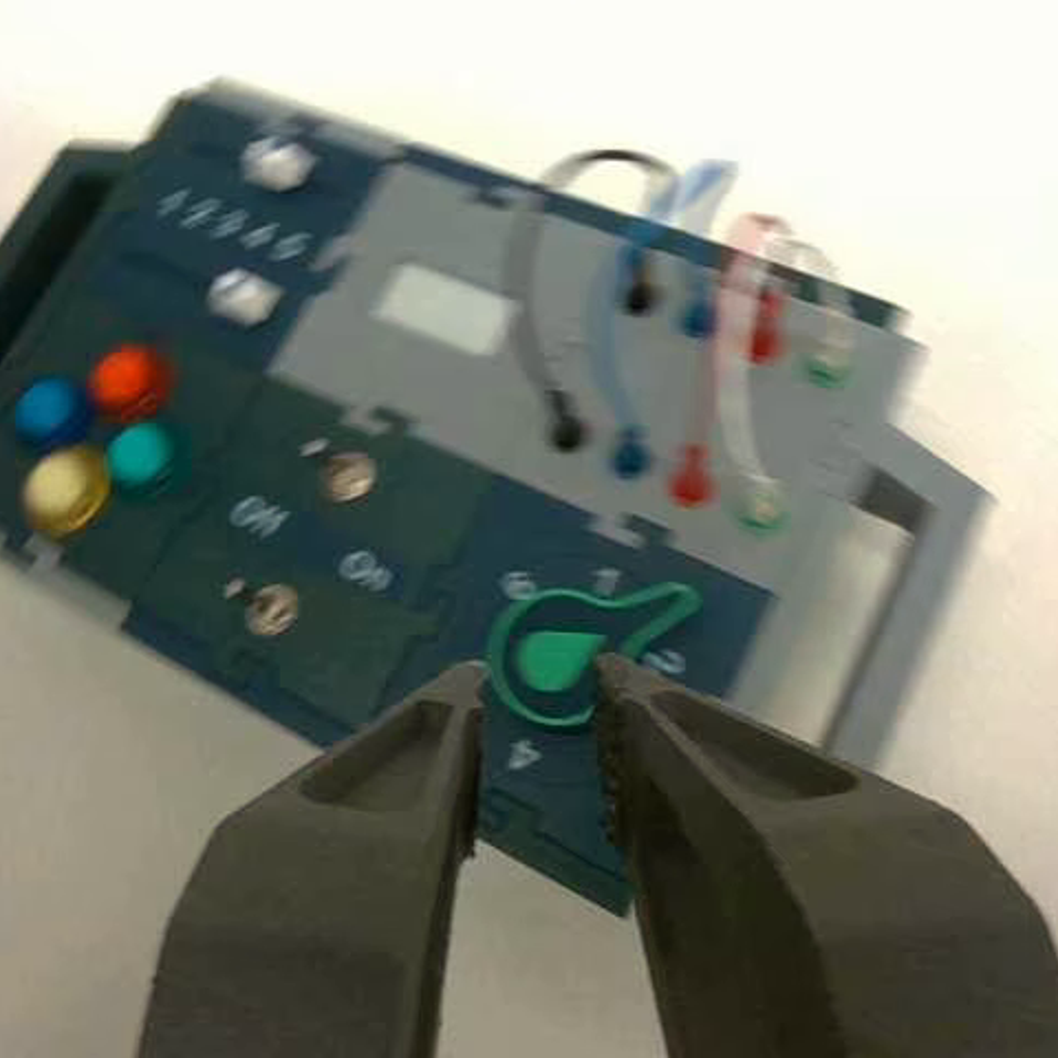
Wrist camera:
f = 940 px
[request] Hey, how wide's the red button at column 131, row 380? Roughly is fine.
[reply] 3 cm.
